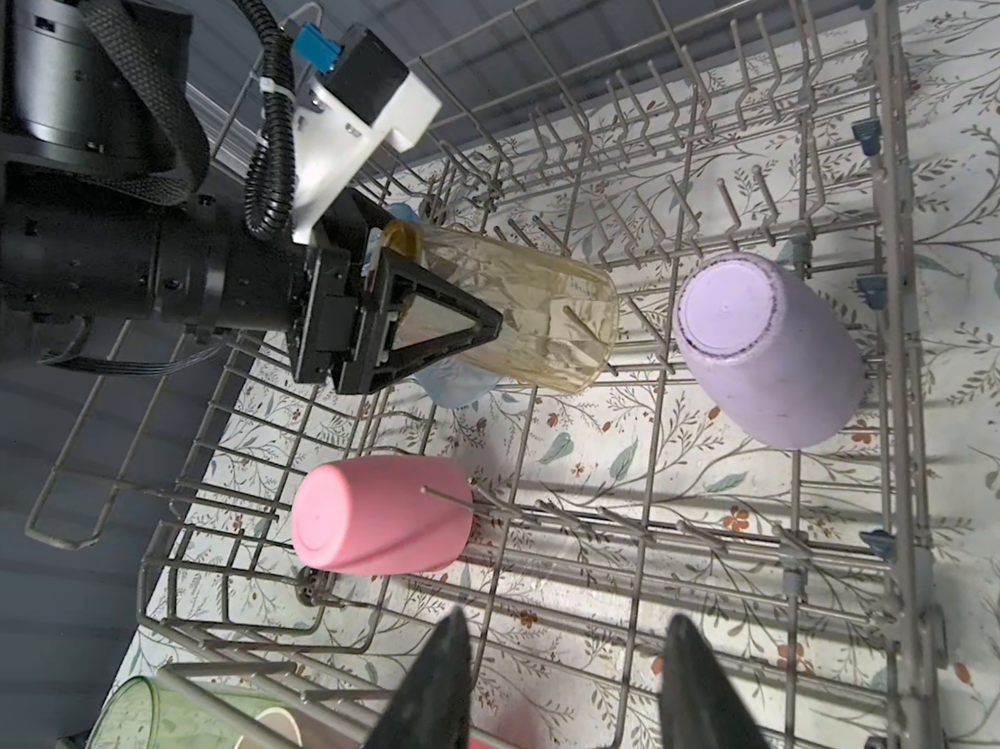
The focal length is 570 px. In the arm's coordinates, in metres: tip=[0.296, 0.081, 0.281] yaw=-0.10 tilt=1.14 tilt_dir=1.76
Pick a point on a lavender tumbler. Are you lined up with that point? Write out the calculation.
Lavender tumbler: pixel (766, 345)
Spot straight below the gripper: (848, 710)
Offset right in the image ≈ 0.020 m (as if seen from straight overhead; perspective puts the point's pixel left of the landing spot)
Offset up in the image ≈ 0.115 m
Image right, in the arm's axes = (cos(yaw), sin(yaw)) = (cos(-0.10), sin(-0.10)) = (0.995, -0.100)
Image up, in the arm's axes = (-sin(yaw), cos(yaw)) = (0.100, 0.995)
Move = offset right × image right + offset up × image up = 0.020 × (0.995, -0.100) + 0.115 × (0.100, 0.995) = (0.031, 0.112) m
New position = tip + move = (0.296, 0.081) + (0.031, 0.112) = (0.327, 0.193) m
Length of the move = √(0.031² + 0.112²) = 0.116 m
Lined up (within 0.02 m)? 0.116 ≥ 0.02, so no
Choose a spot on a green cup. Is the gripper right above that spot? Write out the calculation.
Green cup: pixel (158, 746)
Spot straight below the gripper: (848, 710)
Offset right in the image ≈ -0.393 m
Offset up in the image ≈ -0.020 m
Image right, in the arm's axes = (cos(yaw), sin(yaw)) = (cos(-0.10), sin(-0.10)) = (0.995, -0.100)
Image up, in the arm's axes = (-sin(yaw), cos(yaw)) = (0.100, 0.995)
Move = offset right × image right + offset up × image up = -0.393 × (0.995, -0.100) + (-0.020) × (0.100, 0.995) = (-0.393, 0.019) m
New position = tip + move = (0.296, 0.081) + (-0.393, 0.019) = (-0.097, 0.100) m
Length of the move = √((-0.393)² + 0.019²) = 0.393 m
Lined up (within 0.02 m)? 0.393 ≥ 0.02, so no
